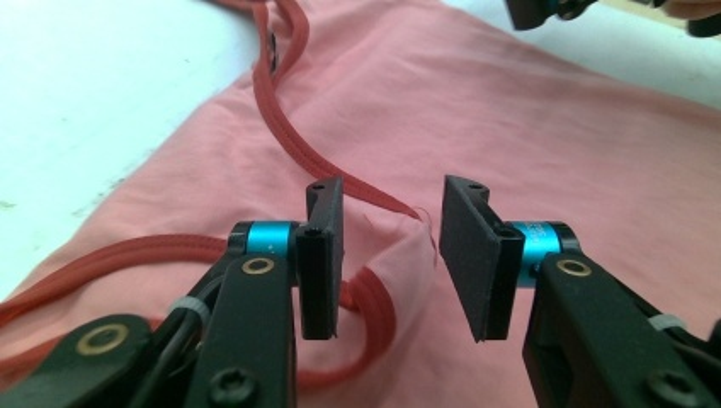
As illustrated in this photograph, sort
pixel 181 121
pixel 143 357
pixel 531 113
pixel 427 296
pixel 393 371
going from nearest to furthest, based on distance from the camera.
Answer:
pixel 143 357 < pixel 393 371 < pixel 427 296 < pixel 181 121 < pixel 531 113

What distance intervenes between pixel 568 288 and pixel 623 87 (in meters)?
0.227

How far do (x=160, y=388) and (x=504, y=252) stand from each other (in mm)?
67

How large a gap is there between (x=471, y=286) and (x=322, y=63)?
18.9 centimetres

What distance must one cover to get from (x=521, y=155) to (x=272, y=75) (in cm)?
14.8

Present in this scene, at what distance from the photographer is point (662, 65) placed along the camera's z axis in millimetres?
261

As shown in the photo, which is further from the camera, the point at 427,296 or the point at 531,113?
the point at 531,113

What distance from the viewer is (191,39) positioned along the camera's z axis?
9.74 inches

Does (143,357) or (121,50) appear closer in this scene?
(143,357)

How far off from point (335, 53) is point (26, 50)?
0.637 feet

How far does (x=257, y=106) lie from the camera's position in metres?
0.203

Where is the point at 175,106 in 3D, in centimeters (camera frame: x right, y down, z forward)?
(-10.4, -5.5, 20.8)

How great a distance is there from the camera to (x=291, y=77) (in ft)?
0.738

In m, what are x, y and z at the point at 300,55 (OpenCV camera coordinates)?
(-0.038, -0.094, 0.233)

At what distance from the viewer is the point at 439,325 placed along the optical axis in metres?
0.131

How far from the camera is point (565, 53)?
0.263 m

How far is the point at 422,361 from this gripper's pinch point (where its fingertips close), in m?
0.053

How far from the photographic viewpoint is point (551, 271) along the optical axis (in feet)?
0.234

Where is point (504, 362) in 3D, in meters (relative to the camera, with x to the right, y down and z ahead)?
(0.051, 0.057, 0.132)

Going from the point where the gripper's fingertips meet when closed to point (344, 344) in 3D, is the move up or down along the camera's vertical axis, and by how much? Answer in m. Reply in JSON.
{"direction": "down", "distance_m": 0.039}

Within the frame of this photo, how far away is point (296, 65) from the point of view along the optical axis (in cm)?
23.0

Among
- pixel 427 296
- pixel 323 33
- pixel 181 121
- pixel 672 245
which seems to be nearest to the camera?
pixel 427 296

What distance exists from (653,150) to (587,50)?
0.332 feet

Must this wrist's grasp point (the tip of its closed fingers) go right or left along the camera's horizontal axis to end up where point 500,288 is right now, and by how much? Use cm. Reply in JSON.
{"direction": "right", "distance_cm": 2.1}

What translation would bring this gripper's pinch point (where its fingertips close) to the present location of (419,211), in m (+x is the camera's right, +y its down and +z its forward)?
(0.018, -0.004, 0.059)

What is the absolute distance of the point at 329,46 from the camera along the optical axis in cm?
24.5

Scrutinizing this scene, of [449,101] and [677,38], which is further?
[677,38]
